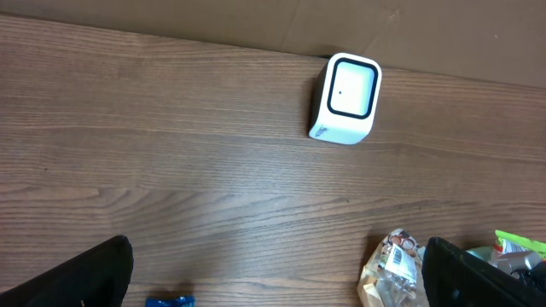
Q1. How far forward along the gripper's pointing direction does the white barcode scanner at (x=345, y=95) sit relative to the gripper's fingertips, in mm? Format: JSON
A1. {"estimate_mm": 343}

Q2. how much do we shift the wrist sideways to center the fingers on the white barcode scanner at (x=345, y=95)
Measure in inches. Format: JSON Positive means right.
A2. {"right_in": 4.2}

